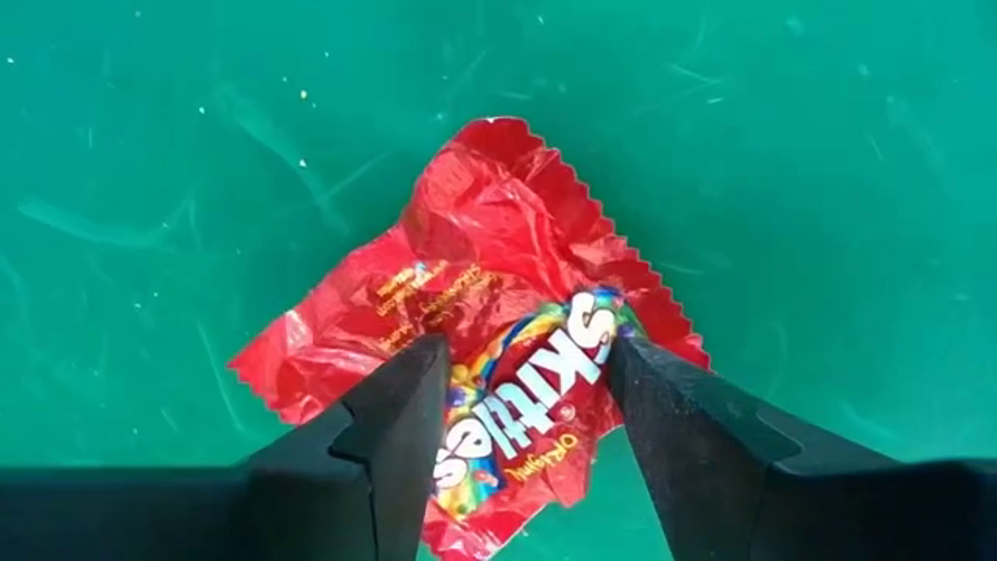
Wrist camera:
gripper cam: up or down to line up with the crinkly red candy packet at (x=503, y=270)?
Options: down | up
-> up
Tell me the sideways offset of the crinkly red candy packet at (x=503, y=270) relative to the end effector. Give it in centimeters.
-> Left by 0.9 centimetres
